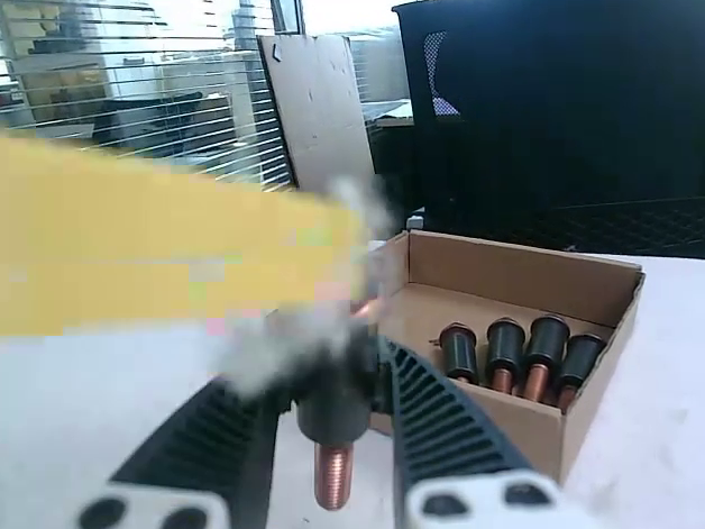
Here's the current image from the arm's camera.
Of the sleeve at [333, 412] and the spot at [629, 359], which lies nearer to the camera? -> the sleeve at [333, 412]
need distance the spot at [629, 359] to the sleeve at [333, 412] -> 229 mm
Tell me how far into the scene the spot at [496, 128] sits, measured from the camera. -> 702 mm
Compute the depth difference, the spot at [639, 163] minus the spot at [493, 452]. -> 563 mm
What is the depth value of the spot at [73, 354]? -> 367 mm
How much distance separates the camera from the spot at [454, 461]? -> 84 mm
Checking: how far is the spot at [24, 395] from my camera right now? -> 324 mm
